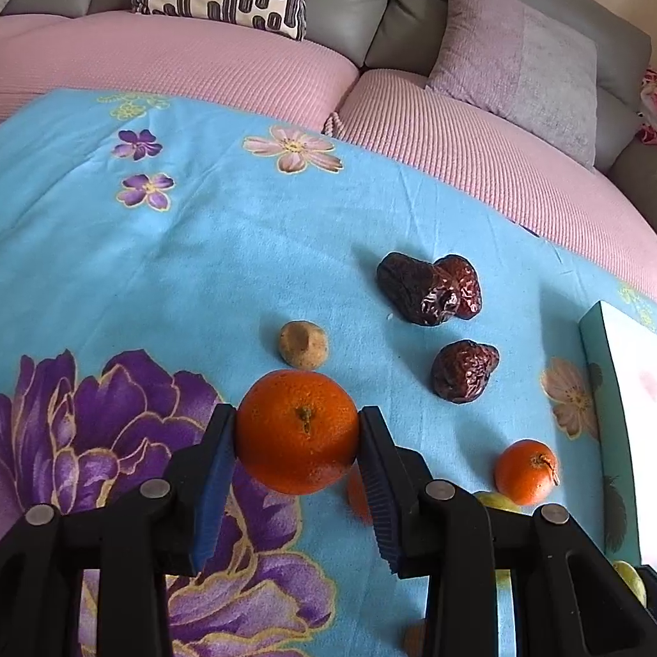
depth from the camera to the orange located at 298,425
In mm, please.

103

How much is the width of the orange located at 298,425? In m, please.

0.035

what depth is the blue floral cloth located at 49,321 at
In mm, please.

171

